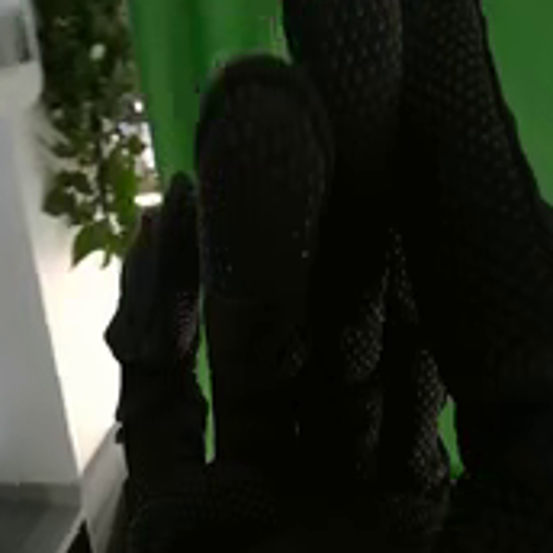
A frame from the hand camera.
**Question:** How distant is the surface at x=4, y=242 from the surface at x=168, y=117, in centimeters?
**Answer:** Around 188.1 cm, point to point.

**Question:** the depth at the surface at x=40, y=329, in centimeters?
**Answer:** Estimated at 257.7 cm.

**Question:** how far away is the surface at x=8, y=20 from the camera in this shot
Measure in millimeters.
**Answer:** It's about 2160 mm away.

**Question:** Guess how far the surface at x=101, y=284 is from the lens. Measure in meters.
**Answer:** 3.018 m.

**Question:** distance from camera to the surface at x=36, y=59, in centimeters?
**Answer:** 222.3 cm or so.

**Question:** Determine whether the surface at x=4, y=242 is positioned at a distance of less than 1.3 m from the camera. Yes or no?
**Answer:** no

